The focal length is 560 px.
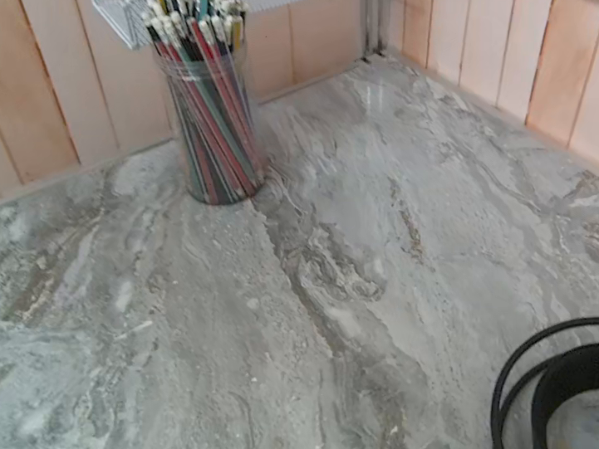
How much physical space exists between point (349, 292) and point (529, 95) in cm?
35.9

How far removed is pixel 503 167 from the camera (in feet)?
1.935

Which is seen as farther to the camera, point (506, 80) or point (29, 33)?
point (506, 80)

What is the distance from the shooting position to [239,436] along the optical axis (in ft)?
1.341

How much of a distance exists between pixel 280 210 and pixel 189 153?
102 millimetres

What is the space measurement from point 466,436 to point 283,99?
47.1cm

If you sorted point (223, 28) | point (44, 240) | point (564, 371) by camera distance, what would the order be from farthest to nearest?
point (44, 240)
point (223, 28)
point (564, 371)

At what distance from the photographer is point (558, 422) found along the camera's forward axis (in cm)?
38.4

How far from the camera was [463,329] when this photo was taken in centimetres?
44.8

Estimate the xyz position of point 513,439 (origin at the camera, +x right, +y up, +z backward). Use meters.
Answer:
(0.150, -0.140, -0.381)

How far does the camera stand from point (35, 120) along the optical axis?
0.686 metres

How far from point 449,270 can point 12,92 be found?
0.507 m

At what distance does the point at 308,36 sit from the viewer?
2.636ft

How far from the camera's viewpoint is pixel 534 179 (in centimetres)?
57.0

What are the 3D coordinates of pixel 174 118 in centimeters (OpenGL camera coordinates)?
(-11.6, 9.8, -55.2)

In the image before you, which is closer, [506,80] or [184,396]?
[184,396]

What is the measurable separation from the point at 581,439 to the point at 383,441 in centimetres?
13.8

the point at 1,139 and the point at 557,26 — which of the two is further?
the point at 1,139

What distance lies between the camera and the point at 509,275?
0.484 m

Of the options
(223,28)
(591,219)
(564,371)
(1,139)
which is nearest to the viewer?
(564,371)

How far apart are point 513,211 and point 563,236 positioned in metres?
0.054

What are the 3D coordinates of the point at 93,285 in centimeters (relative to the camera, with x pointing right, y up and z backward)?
(-17.6, -4.7, -52.7)

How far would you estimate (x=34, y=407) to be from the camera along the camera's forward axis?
44.6 cm
